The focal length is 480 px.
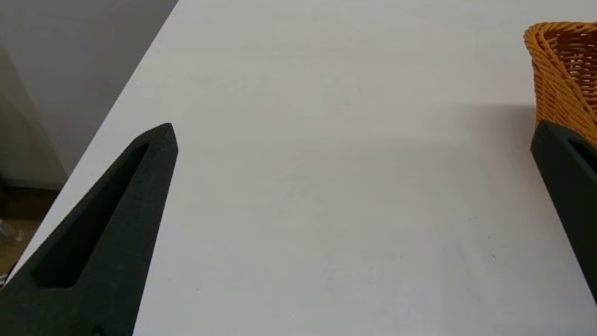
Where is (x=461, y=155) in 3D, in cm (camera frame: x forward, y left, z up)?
(40.2, -14.1, 1.1)

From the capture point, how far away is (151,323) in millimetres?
295

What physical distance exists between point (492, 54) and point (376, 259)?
0.316 metres

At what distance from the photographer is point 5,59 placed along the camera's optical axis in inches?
35.80

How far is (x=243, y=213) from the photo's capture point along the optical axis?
1.163 feet

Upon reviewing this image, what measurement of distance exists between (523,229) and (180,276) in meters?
0.250

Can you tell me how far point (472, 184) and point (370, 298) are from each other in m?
0.138

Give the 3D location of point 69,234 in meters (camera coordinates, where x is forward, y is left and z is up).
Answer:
(0.084, 0.039, -0.011)

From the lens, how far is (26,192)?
1.259 m

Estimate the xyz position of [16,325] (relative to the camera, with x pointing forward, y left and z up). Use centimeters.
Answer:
(6.9, 3.9, -2.2)

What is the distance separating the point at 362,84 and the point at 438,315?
0.806 ft

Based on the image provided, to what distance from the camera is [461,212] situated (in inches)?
14.10

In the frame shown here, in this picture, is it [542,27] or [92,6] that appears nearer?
[542,27]

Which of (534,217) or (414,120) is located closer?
(534,217)

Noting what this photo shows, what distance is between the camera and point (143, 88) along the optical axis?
1.494ft

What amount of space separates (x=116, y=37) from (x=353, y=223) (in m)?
0.660

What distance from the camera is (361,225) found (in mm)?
349

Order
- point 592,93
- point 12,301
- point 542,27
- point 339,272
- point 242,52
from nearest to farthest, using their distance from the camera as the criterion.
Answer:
point 12,301 < point 339,272 < point 542,27 < point 592,93 < point 242,52

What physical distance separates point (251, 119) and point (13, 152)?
923mm

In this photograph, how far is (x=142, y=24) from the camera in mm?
812

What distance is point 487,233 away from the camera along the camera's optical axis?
1.132ft

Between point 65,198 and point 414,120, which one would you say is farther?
point 414,120

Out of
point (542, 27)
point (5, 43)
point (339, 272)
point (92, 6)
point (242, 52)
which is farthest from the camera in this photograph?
point (5, 43)
